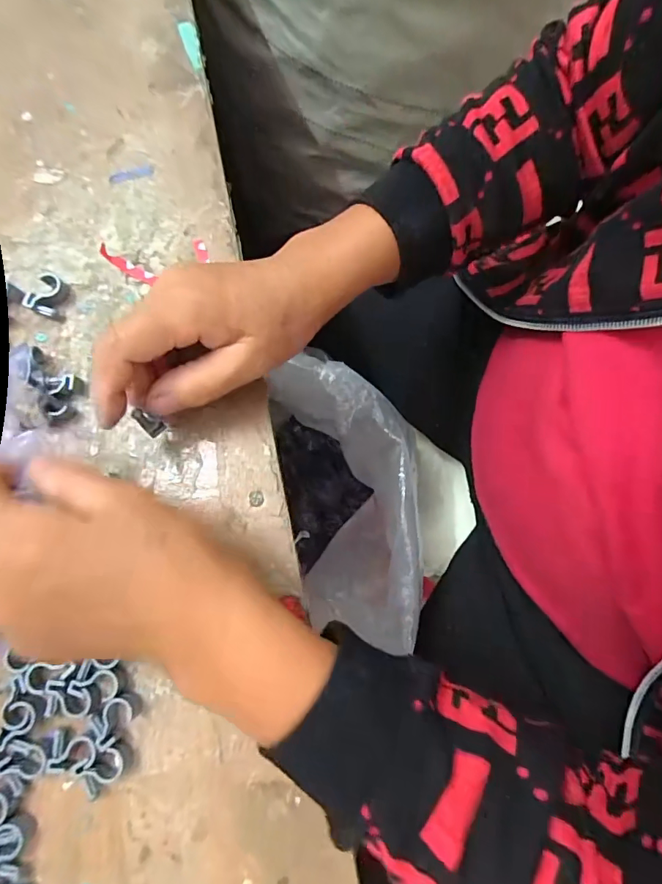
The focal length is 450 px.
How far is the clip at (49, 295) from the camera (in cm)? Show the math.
Edges: (23, 296), (63, 316)
Real size ≈ 2.7 cm
Size in the image = √((63 - 23)² + (316 - 296)²) = 45 px
Depth = focal length × real size / size in the image = 450 × 2.7 / 45 = 27.0 cm
